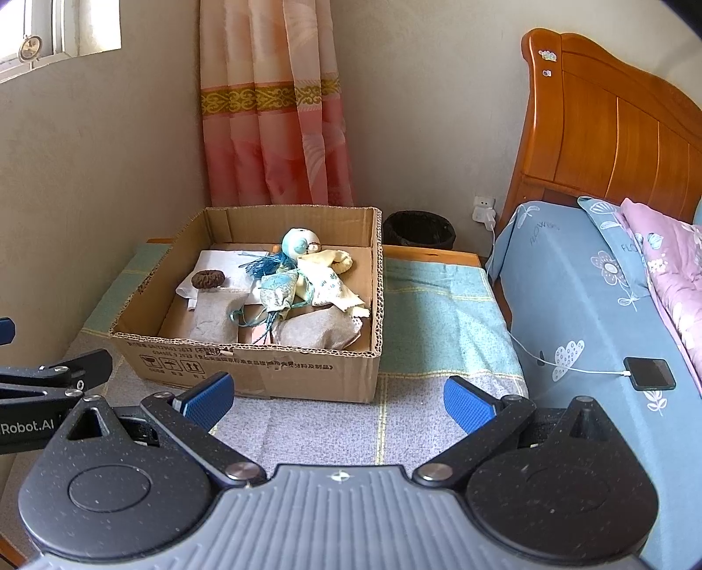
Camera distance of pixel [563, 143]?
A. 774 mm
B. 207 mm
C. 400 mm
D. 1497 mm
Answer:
A
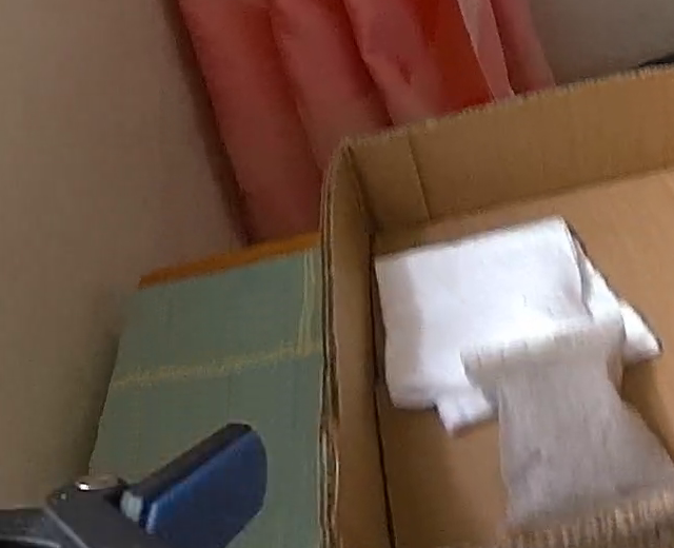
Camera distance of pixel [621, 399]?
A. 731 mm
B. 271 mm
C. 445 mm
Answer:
B
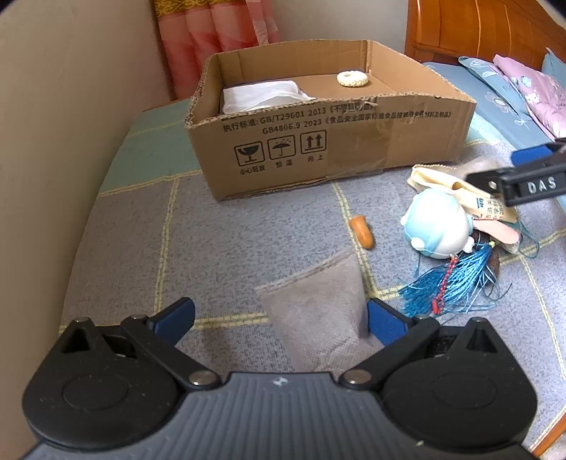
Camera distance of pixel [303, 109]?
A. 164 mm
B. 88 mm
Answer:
A
